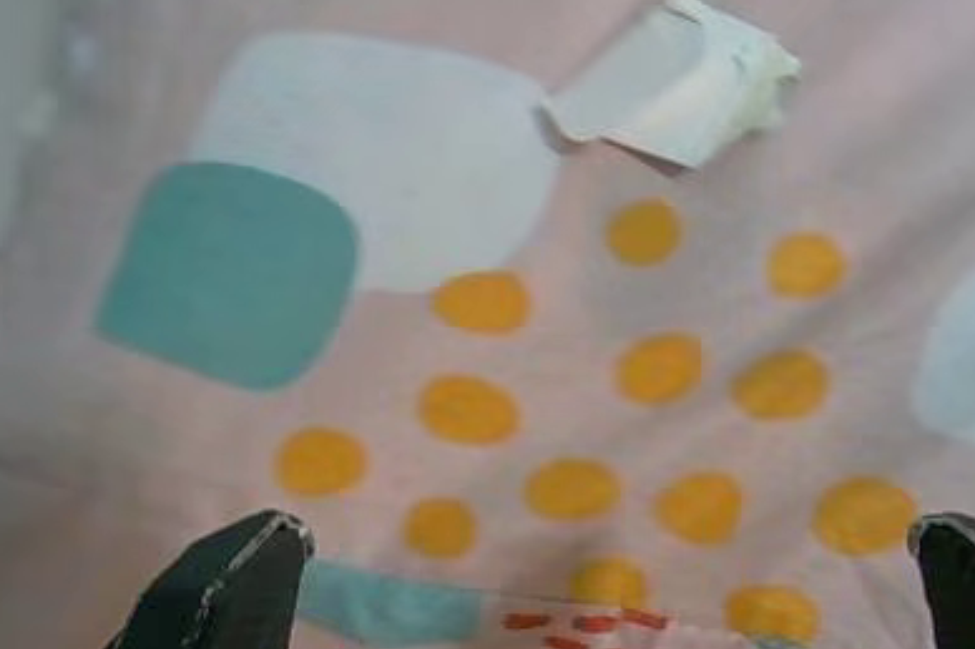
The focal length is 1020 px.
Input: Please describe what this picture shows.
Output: The picture shows a patterned pink fabric surface with a crumpled whitish object lying on it, viewed between two dark gripper tips.
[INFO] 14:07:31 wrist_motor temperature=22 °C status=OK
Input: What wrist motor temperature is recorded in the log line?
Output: The recorded wrist motor temperature is 22 °C.
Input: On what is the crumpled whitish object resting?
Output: On the patterned pink fabric.
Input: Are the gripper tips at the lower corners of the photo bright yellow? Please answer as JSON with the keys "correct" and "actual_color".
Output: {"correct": false, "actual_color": "black"}
Input: How far away from the viewer does the small white tag at (x=674, y=74) sit? Use a full sentence.
Output: Looking through the camera, the small white tag at (x=674, y=74) is about 0.196 m away.
